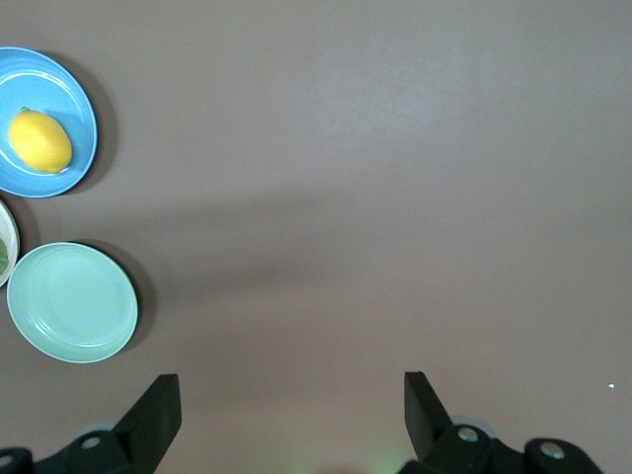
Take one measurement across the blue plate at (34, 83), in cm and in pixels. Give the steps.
Physical size ~ 18.6 cm
Edges: (48, 57), (48, 196)
Size in the image = 196 - 57 = 139 px
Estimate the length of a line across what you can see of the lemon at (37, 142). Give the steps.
Physical size ~ 6.7 cm
Edges: (21, 159), (58, 122)
Size in the image = sqrt((58 - 21)**2 + (159 - 122)**2) = 52 px
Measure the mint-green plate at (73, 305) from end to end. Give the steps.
Physical size ~ 19.3 cm
Edges: (12, 272), (132, 332)
Size in the image = sqrt((132 - 12)**2 + (332 - 272)**2) = 134 px
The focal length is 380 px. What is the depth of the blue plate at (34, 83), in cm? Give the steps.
Distance = focal length * physical size / size in the image = 380 * 18.6 / 139 = 50.8 cm
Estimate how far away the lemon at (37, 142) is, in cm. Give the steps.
Distance = focal length * physical size / size in the image = 380 * 6.7 / 52 = 49.0 cm
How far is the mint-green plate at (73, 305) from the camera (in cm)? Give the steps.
Distance = focal length * physical size / size in the image = 380 * 19.3 / 134 = 54.7 cm
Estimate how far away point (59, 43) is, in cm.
51.7
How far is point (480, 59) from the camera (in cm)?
51.7
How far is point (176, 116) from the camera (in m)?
0.537
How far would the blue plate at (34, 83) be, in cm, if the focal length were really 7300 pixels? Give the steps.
Distance = focal length * physical size / size in the image = 7300 * 18.6 / 139 = 976.8 cm
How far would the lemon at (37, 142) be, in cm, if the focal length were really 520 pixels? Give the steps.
Distance = focal length * physical size / size in the image = 520 * 6.7 / 52 = 67.0 cm
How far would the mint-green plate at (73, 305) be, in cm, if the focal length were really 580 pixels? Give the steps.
Distance = focal length * physical size / size in the image = 580 * 19.3 / 134 = 83.5 cm
